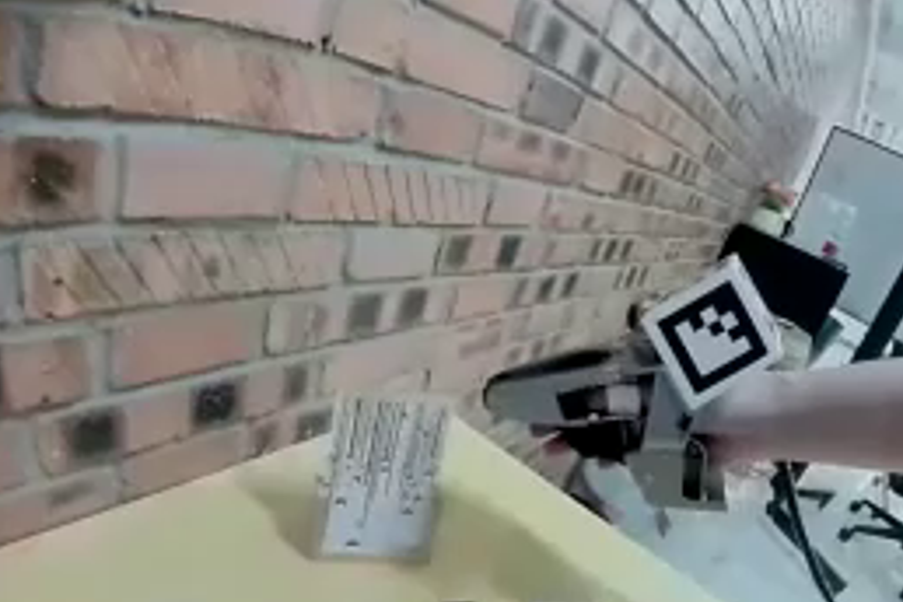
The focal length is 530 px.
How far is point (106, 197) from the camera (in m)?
0.26
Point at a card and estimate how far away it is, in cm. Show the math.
Pixel: (383, 481)
Edges: (329, 470), (436, 487)
Span in pixels = √((436 − 329)² + (487 − 470)²) = 108 px
True span ≈ 8.4 cm
Depth = focal length × true span / span in pixels = 530 × 8.4 / 108 = 41.2 cm
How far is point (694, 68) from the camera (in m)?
0.79
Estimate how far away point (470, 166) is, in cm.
49.8
